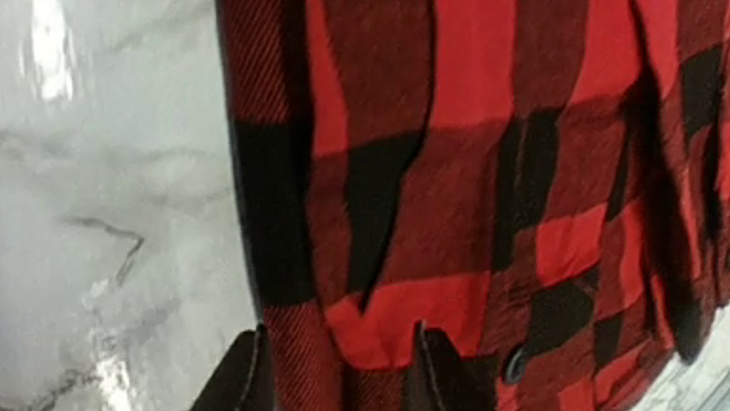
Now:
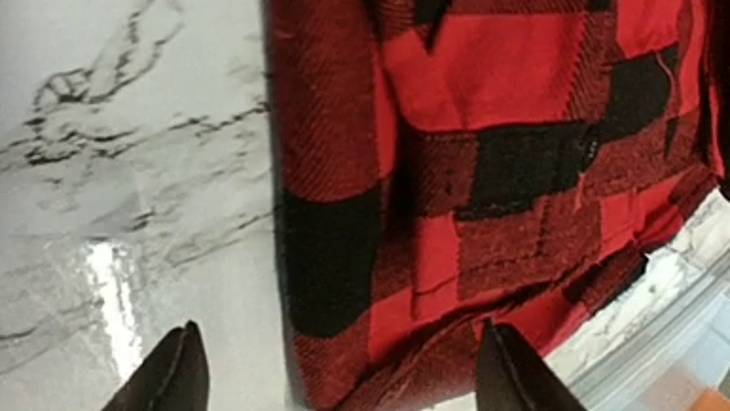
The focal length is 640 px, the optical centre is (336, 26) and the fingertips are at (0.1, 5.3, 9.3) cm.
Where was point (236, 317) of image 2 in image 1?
out of view
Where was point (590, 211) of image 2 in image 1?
[539, 406]
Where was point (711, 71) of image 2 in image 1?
[653, 262]
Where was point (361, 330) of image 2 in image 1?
out of view
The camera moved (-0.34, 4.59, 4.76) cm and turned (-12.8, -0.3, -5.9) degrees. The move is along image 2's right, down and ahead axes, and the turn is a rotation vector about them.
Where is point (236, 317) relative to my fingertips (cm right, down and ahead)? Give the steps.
In image 1: out of view, so can't triangulate
Estimated depth ≈ 12.3 cm
Right of the camera ≈ -2.1 cm
Down from the camera ≈ 6.1 cm
Offset = (right, down, depth) − fingertips = (-2.1, 6.1, 12.3) − (0.1, 5.3, 9.3) = (-2.2, 0.8, 3.0) cm
Between the fingers? no
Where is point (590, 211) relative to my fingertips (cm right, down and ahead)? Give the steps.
In image 1: (539, 406)
Lens distortion: too large to triangulate
Estimated depth ≈ 15.9 cm
Right of the camera ≈ 6.9 cm
Down from the camera ≈ 5.0 cm
Offset = (right, down, depth) − fingertips = (6.9, 5.0, 15.9) − (0.1, 5.3, 9.3) = (6.8, -0.3, 6.6) cm
Between the fingers? no
